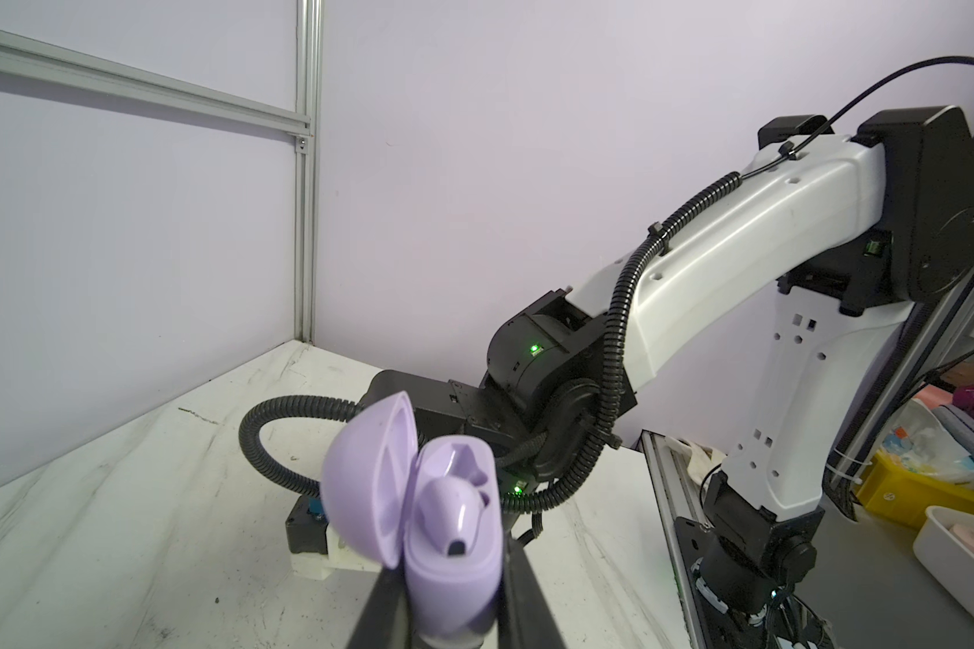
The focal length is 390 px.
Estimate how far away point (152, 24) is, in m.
0.455
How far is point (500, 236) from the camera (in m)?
0.696
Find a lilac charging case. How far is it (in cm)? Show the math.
Location: (412, 507)
Edge pixels: (355, 417), (496, 594)
Apparent span = sqrt((496 - 355)^2 + (594 - 417)^2) = 226 px
Actual span: about 4.7 cm
Depth = focal length * actual span / apparent span = 390 * 4.7 / 226 = 8.1 cm
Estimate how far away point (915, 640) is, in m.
0.436
